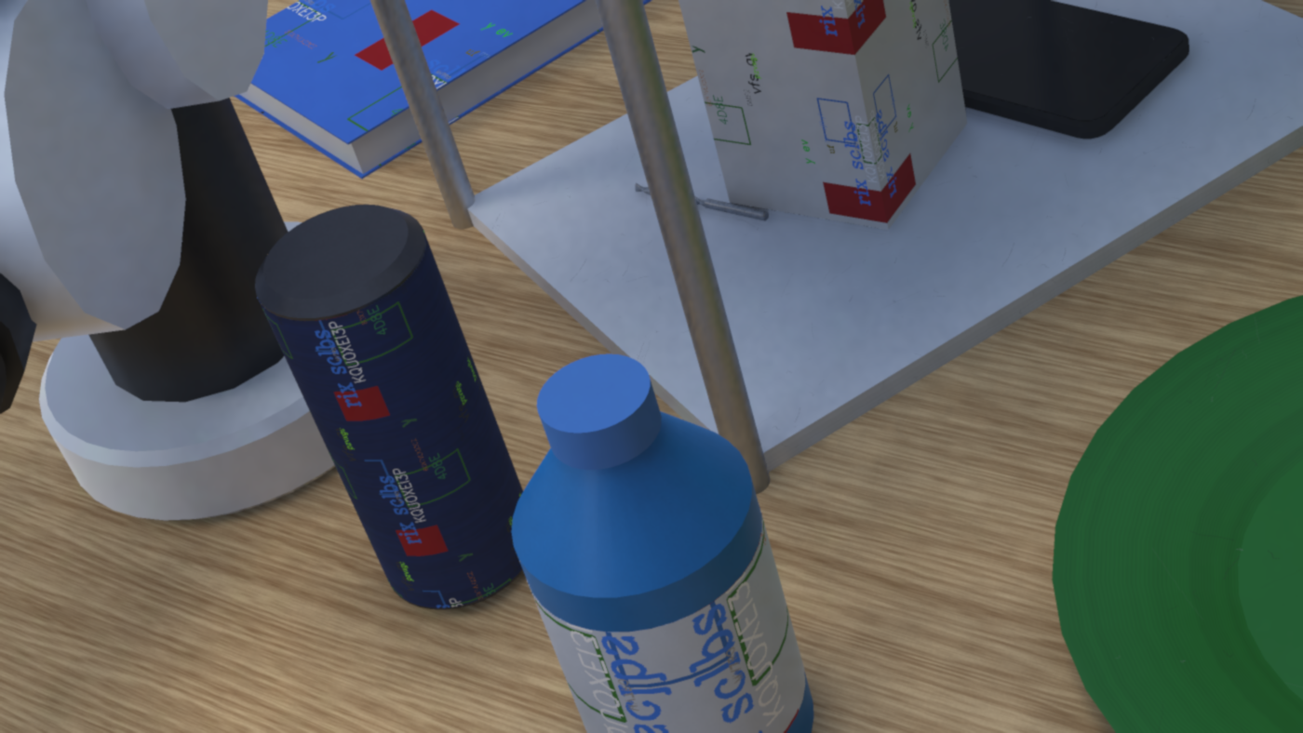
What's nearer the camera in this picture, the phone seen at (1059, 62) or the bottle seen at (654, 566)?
the bottle

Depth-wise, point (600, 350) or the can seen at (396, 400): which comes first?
the can seen at (396, 400)

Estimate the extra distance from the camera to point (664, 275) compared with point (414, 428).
about 0.151 meters

